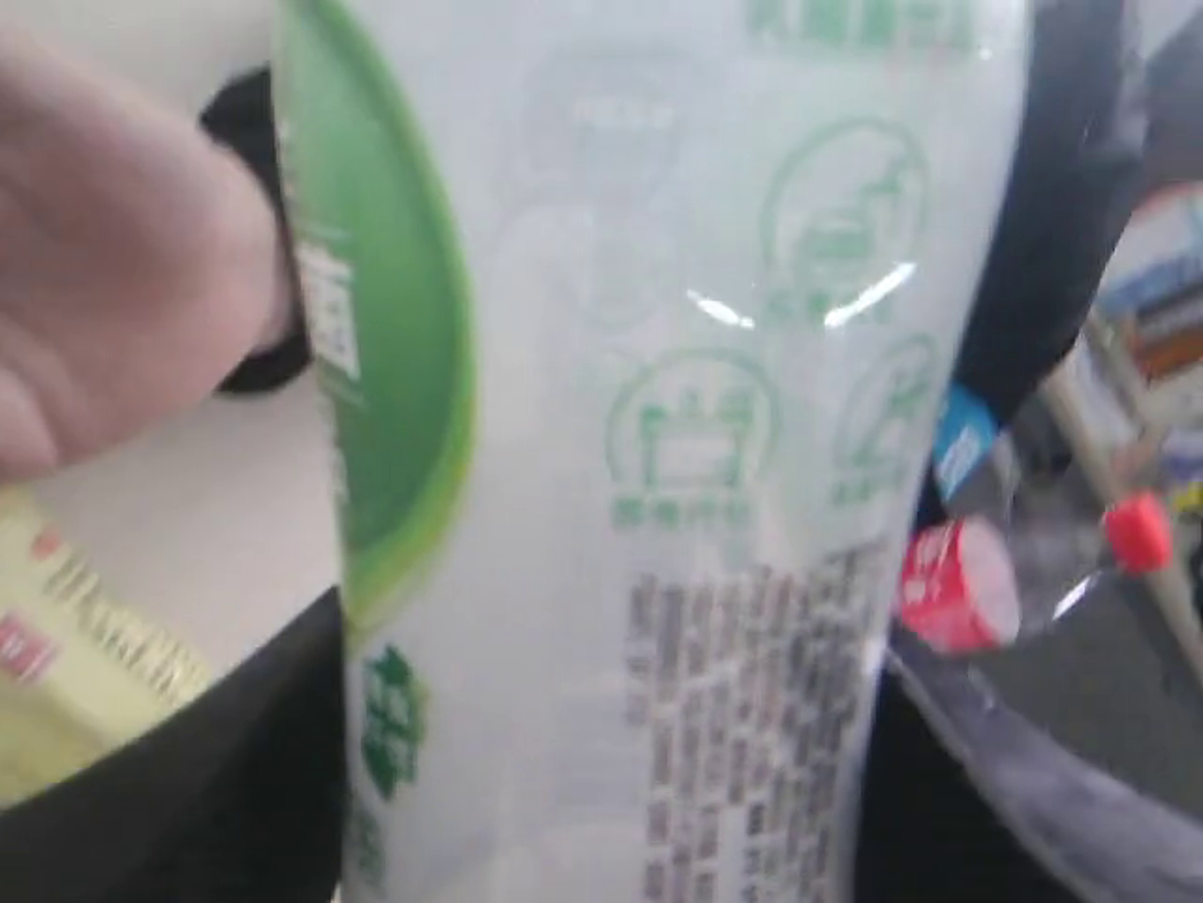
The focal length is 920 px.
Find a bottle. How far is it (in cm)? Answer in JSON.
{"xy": [984, 587], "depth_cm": 46.8}
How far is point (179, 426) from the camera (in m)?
0.375
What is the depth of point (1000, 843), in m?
0.071
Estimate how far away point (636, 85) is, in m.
0.064
